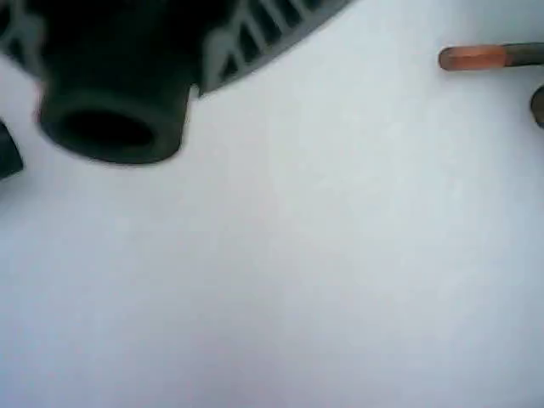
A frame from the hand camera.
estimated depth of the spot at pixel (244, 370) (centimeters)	30.7
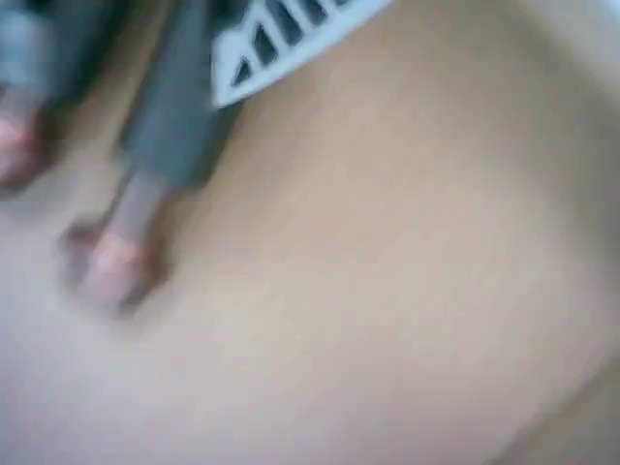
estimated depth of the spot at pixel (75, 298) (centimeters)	17.7
